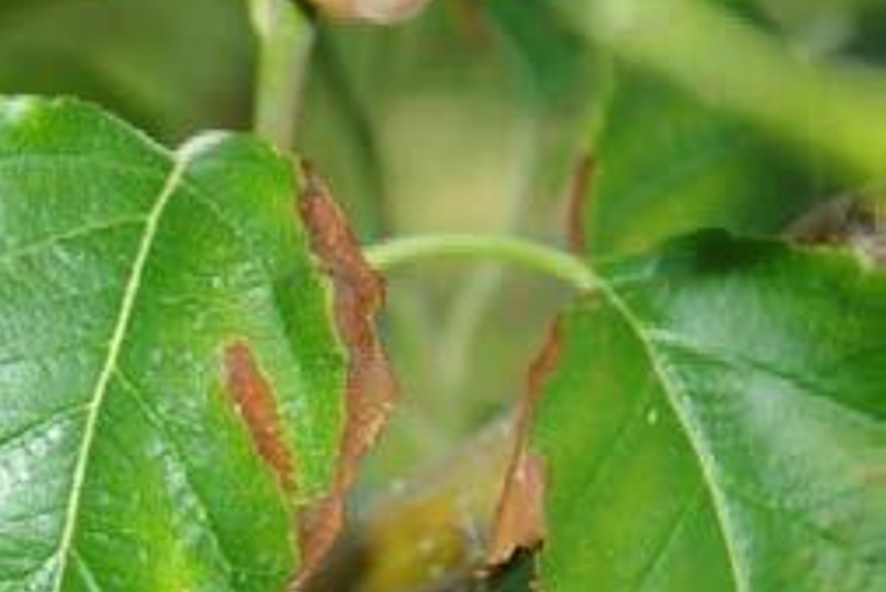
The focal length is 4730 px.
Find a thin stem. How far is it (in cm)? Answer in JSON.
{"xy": [485, 250], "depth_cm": 43.0}
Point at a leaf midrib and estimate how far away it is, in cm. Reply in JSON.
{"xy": [75, 499], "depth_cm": 40.3}
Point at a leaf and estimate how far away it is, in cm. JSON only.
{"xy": [33, 513], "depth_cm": 40.2}
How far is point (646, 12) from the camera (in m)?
0.440
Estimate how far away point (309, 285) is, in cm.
40.7
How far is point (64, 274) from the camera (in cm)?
41.1
